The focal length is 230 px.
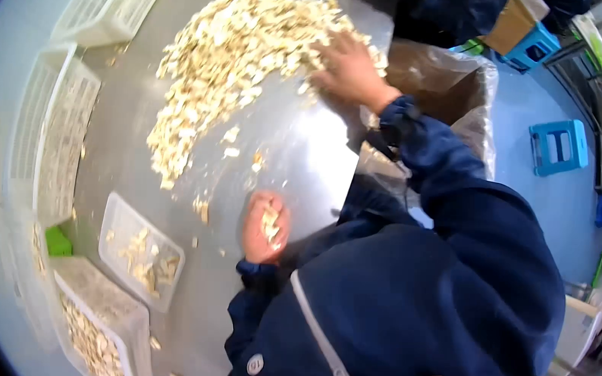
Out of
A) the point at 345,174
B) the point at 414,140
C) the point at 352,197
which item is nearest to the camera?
the point at 414,140

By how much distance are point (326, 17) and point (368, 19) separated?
11.0 cm

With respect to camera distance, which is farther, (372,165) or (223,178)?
(372,165)

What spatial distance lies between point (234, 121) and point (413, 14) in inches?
19.96

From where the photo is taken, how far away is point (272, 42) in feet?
1.344

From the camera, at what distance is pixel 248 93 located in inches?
16.99

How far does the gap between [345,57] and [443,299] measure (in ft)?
1.251

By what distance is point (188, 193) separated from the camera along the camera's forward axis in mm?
447

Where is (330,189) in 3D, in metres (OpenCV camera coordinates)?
(0.054, 0.002, 0.431)

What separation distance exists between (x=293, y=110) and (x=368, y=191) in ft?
0.854

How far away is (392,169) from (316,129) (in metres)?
0.229

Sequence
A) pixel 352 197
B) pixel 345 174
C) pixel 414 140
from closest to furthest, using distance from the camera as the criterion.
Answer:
pixel 414 140
pixel 345 174
pixel 352 197

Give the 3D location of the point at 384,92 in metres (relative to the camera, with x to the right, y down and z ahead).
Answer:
(0.133, -0.151, 0.333)

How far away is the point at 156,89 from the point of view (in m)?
0.458

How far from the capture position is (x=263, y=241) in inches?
15.57

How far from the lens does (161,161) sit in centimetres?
44.1

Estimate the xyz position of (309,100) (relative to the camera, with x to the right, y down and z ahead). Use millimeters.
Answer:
(16, -169, 428)

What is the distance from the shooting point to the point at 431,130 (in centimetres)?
30.4

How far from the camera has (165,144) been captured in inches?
17.18

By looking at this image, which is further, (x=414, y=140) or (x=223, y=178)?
(x=223, y=178)

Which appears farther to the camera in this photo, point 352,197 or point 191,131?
point 352,197

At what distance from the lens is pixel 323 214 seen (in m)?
0.440

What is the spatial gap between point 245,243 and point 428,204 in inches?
12.43
